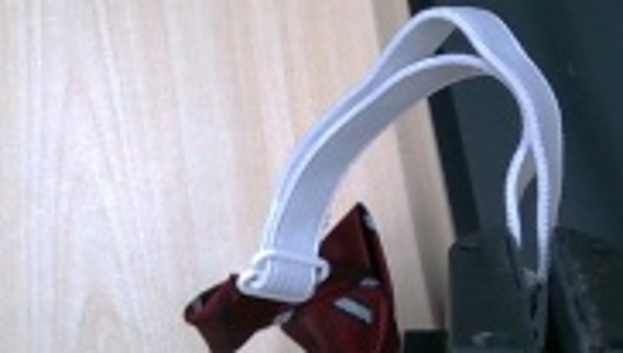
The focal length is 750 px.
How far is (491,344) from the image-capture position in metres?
0.075

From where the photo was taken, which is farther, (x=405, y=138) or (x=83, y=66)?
(x=83, y=66)

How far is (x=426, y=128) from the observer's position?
28.6cm

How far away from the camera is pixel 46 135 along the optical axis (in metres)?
0.306

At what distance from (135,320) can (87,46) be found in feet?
0.361

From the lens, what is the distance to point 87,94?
1.013ft

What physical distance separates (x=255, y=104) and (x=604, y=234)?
0.466ft

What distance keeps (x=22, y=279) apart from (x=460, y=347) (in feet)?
0.807

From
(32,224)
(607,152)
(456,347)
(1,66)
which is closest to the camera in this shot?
(456,347)

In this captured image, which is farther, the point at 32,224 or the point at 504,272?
the point at 32,224

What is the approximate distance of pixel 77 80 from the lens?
1.021 feet

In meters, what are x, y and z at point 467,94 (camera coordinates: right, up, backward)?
(0.061, 0.032, -0.286)

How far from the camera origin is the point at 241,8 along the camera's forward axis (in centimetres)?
31.2

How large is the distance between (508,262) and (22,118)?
255 mm

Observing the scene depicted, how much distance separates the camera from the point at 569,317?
0.263 ft

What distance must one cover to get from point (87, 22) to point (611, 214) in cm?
21.7

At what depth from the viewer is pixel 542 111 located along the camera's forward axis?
0.101m

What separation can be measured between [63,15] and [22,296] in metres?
0.111

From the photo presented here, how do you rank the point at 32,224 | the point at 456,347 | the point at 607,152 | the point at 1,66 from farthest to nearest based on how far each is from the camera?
the point at 1,66
the point at 32,224
the point at 607,152
the point at 456,347

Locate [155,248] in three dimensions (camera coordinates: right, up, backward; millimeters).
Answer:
(-55, -27, -287)

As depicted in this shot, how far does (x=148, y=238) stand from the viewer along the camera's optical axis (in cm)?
28.8

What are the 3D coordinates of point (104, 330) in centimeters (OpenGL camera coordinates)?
(-7.2, -5.6, -28.0)
